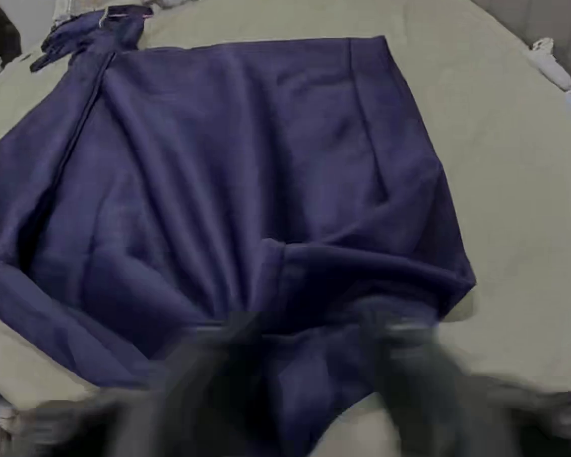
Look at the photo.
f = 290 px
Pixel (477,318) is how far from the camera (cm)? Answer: 14.8 cm
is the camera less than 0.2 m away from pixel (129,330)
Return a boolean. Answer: true
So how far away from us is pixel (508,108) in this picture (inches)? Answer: 10.0 in
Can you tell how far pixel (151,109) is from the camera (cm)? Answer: 24.6 cm
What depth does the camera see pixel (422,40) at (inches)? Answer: 14.3 in
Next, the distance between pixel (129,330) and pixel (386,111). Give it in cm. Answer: 26.7 cm
